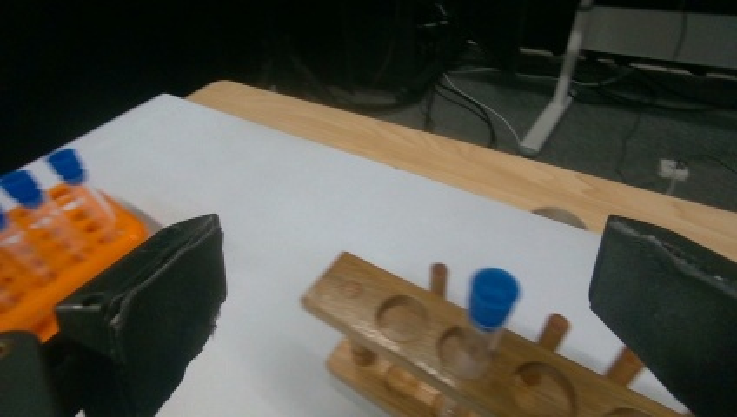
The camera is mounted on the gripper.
### From the camera, how far is point <174, 348> (m)?
0.067 m.

### which one closer to camera, point <544, 350> or the single blue-capped tube seen at <485, 317>?
The single blue-capped tube seen at <485, 317>.

### For this image, determine the depth of point <358, 390>. I need it in m.
0.219 m.

### Need depth of point <188, 212> from the camera. I need it in m.
0.360 m.

### Point <544, 350> is how far from the single blue-capped tube seen at <485, 317> (m)?
0.041 m.

